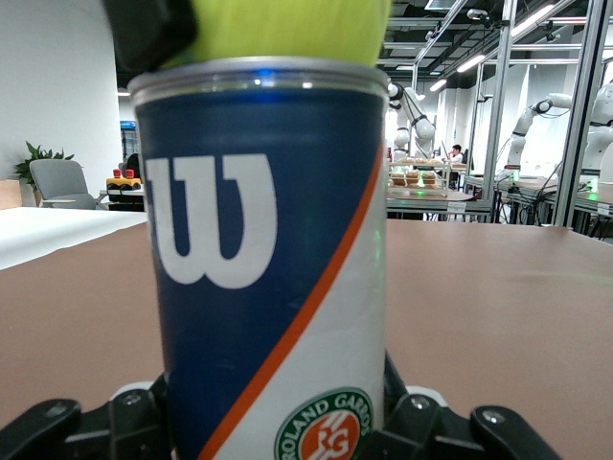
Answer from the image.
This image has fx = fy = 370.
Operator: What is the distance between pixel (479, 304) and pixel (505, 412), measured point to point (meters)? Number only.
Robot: 0.440
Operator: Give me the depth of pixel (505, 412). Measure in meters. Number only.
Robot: 0.103
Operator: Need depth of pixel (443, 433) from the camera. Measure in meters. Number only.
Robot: 0.103
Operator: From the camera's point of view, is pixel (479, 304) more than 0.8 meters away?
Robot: no
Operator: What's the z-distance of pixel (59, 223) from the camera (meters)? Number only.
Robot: 0.975
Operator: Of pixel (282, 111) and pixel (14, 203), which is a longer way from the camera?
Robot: pixel (14, 203)
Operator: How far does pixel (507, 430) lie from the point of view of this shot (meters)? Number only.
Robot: 0.096
